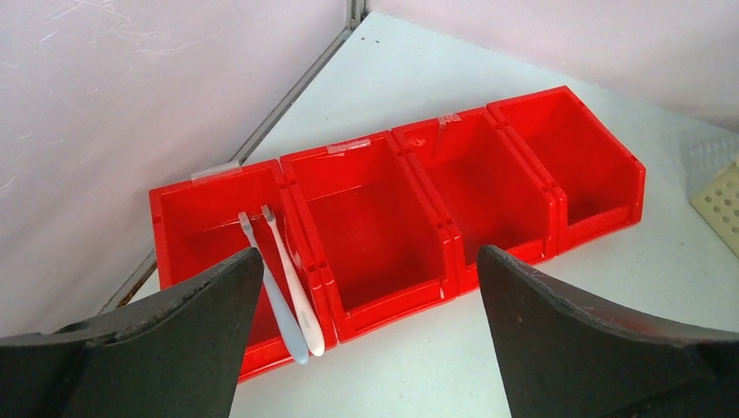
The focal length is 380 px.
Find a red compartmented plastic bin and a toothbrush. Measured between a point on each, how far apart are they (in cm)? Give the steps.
Red compartmented plastic bin: at (378, 237), depth ≈ 42.1 cm
Toothbrush: at (303, 311), depth ≈ 32.5 cm
Offset in the image plane ≈ 8.8 cm
Depth offset = 42.1 − 32.5 = 9.6 cm
Straight-line distance = √(offset in the image plane² + depth offset²) = √(8.8² + 9.6²) = 13.0 cm
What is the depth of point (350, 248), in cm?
41.1
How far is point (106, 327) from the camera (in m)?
0.07
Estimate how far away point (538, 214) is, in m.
0.40
